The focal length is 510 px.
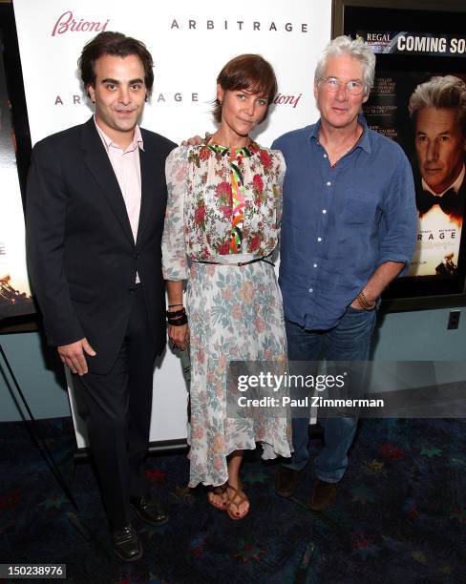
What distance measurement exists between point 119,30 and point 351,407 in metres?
1.99

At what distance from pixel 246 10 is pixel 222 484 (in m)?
2.15

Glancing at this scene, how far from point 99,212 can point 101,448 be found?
0.95 m

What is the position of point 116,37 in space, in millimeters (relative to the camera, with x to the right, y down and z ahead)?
(-401, -881, 1749)

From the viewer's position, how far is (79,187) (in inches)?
68.6

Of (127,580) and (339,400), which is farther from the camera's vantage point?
(339,400)

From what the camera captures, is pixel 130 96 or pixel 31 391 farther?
pixel 31 391

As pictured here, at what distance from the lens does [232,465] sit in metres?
2.36

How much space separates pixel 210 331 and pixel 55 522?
122cm

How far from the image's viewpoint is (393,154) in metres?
2.00

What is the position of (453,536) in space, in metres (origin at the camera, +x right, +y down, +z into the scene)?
(0.97, 1.08, 2.23)

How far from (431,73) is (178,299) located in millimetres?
1776

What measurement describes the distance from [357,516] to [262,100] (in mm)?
1882

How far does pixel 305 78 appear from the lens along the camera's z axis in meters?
2.41

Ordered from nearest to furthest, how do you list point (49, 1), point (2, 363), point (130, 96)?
point (130, 96), point (49, 1), point (2, 363)

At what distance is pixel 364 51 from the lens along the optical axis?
1902 millimetres

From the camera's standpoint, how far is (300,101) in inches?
96.3

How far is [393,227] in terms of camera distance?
6.75 ft

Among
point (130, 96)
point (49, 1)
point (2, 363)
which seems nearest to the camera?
point (130, 96)

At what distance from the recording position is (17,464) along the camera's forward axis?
2.77 metres

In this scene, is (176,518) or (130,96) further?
(176,518)

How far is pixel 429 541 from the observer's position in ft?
7.25

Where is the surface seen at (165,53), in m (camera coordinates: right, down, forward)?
(-0.30, -1.06, 2.24)
